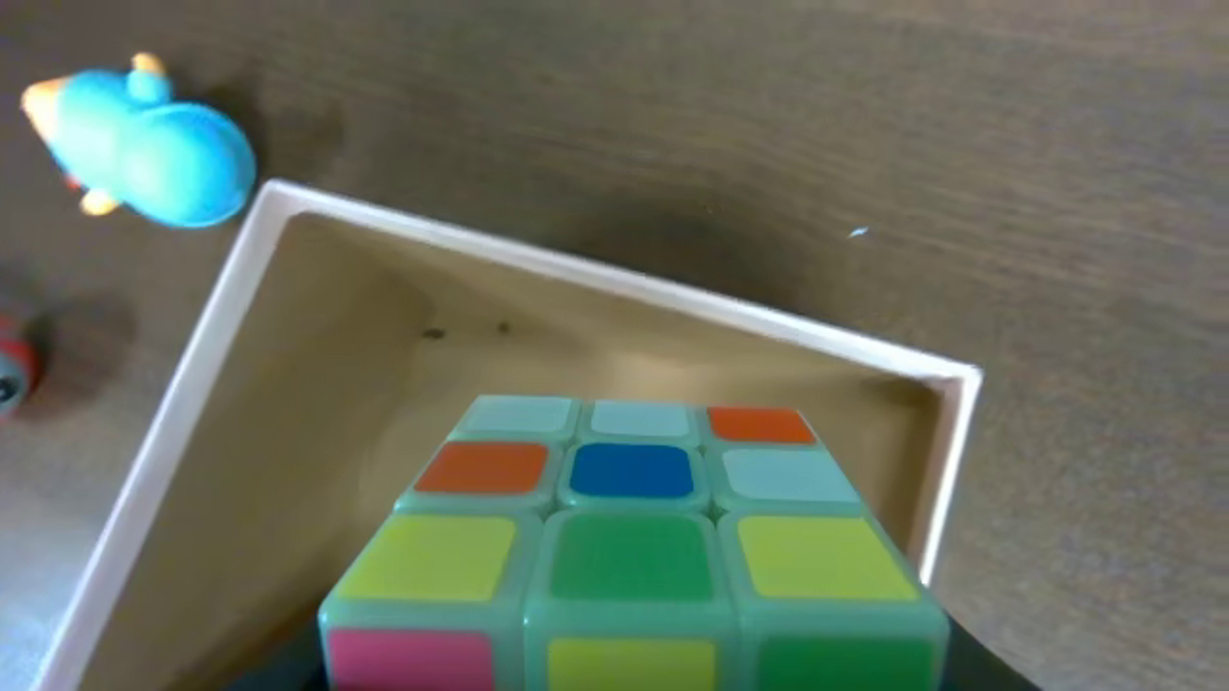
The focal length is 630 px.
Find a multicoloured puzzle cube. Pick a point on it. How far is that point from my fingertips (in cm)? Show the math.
Where the fingertips would meet: pixel (607, 572), depth: about 9.5 cm
Multicoloured puzzle cube: pixel (634, 595), depth: about 6.1 cm
Ahead = object depth - fingertip depth = 6.1 - 9.5 = -3.4 cm
Right of the fingertips: about 0.3 cm
Down from the fingertips: about -1.0 cm
Distance = sqrt(ahead^2 + right^2 + down^2) = sqrt((-3.4)^2 + 0.3^2 + (-1.0)^2) = 3.6 cm
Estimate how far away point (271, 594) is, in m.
0.219
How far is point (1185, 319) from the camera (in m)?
0.213
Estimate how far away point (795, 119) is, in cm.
26.2
